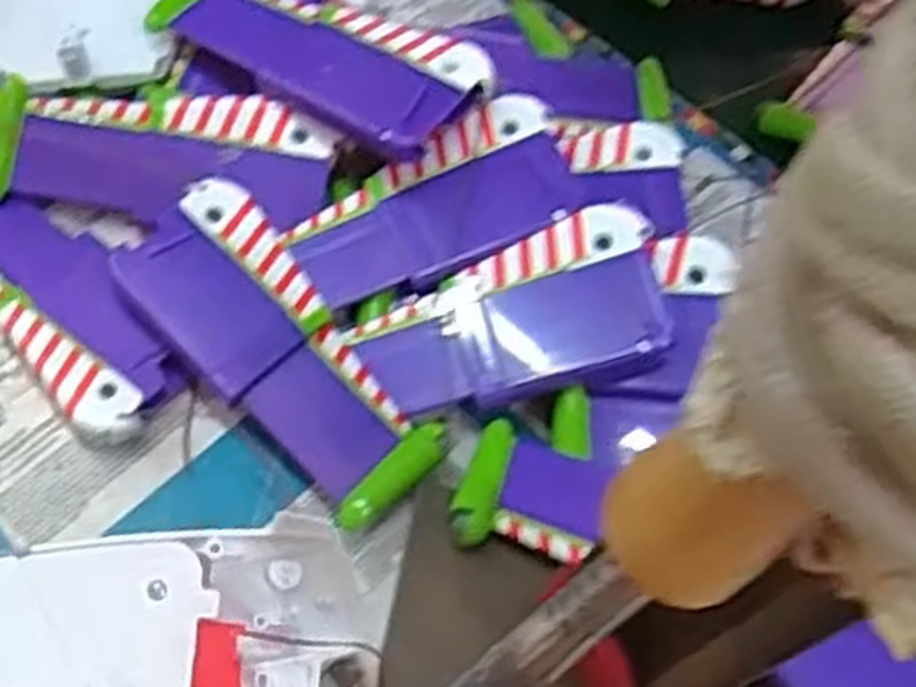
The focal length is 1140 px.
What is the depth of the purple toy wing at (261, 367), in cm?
36.3
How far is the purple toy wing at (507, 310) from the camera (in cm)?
36.8
